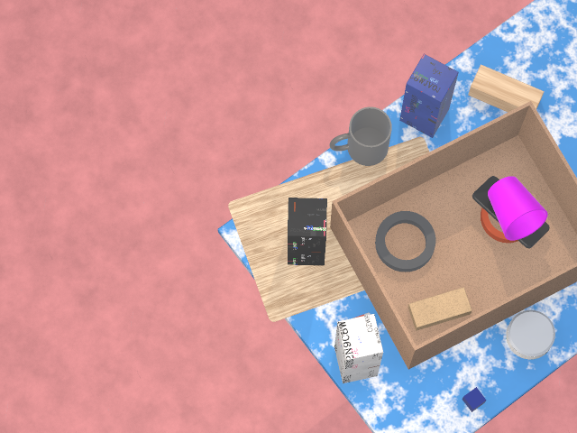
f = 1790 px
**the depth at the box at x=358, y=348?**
roughly 3.01 meters

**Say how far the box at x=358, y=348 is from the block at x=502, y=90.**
roughly 0.61 meters

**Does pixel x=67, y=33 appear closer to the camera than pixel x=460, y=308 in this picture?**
no

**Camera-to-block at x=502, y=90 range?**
roughly 3.31 meters

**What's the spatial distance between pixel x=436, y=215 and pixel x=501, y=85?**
roughly 0.27 meters

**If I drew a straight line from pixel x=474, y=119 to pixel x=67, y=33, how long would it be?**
roughly 1.30 meters

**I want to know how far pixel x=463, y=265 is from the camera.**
roughly 3.26 meters

